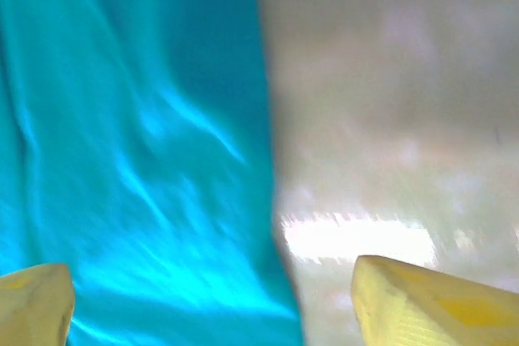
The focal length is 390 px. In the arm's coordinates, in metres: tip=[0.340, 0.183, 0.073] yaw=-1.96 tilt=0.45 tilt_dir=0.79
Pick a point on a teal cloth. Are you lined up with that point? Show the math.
Teal cloth: pixel (77, 29)
Spot straight below the gripper: (273, 187)
Error right in the image: about -0.079 m
Error up in the image: about 0.058 m
Image right, in the arm's axes = (cos(yaw), sin(yaw)) = (cos(-1.96), sin(-1.96)) = (-0.379, -0.925)
Image up, in the arm's axes = (-sin(yaw), cos(yaw)) = (0.925, -0.379)
Move = error right * image right + error up * image up = -0.079 * (-0.379, -0.925) + 0.058 * (0.925, -0.379) = (0.084, 0.051) m
Goal = tip + move = (0.340, 0.183) + (0.084, 0.051) = (0.424, 0.234) m
Length of the move = sqrt(0.084^2 + 0.051^2) = 0.098 m
Lined up (within 0.02 m)? 0.098 >= 0.02, so no
